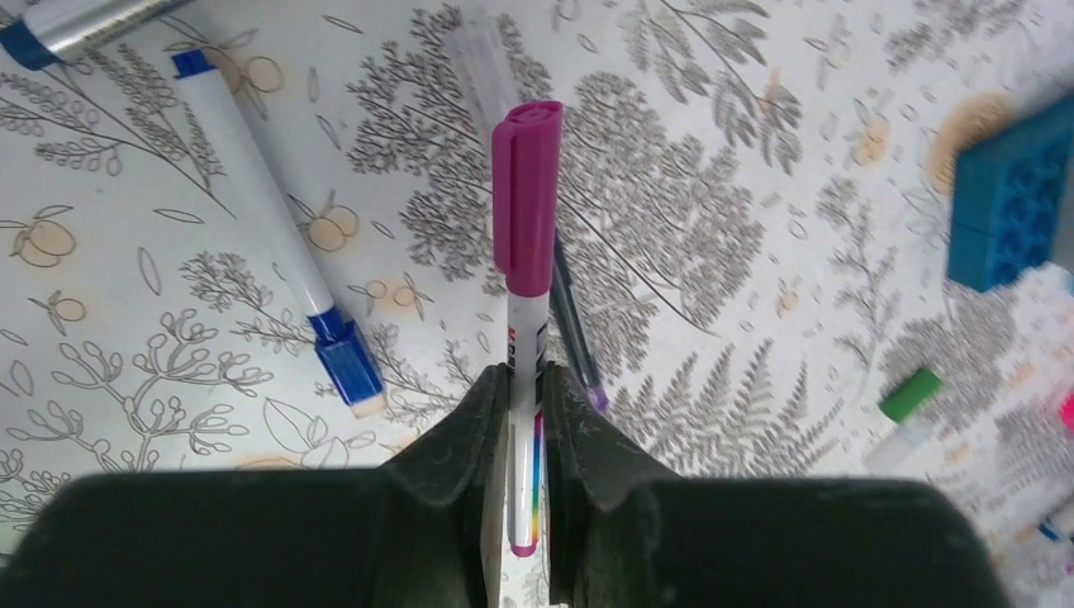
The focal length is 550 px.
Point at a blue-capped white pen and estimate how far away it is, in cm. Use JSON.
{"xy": [203, 88], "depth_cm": 12.5}
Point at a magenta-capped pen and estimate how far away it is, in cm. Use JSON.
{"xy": [527, 133], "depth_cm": 10.1}
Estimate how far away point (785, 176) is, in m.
0.198
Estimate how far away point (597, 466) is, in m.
0.079
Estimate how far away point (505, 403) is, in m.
0.117
